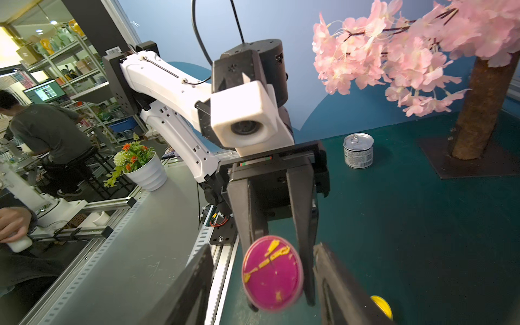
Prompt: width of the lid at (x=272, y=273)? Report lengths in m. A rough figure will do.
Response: About 0.03m, judging by the image.

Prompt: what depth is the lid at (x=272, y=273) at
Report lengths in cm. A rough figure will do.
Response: Around 10cm.

